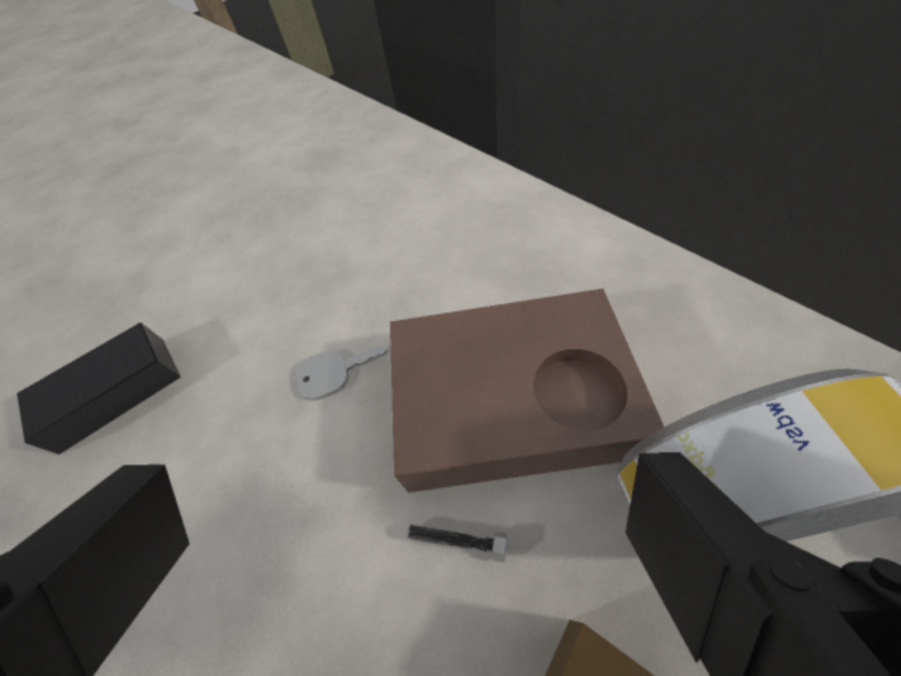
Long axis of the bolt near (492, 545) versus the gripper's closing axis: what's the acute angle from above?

about 10 degrees

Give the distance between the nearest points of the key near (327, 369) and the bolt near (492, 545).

about 8.0 cm

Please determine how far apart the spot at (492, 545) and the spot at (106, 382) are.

about 21.3 cm

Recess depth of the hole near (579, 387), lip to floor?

about 0.9 cm

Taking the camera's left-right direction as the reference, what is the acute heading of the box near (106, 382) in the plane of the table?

about 40 degrees

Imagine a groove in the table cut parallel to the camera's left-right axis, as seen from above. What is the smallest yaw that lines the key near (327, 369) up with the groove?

about 22 degrees

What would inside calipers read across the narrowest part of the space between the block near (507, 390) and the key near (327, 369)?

about 0.8 cm

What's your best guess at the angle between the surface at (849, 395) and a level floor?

about 6 degrees

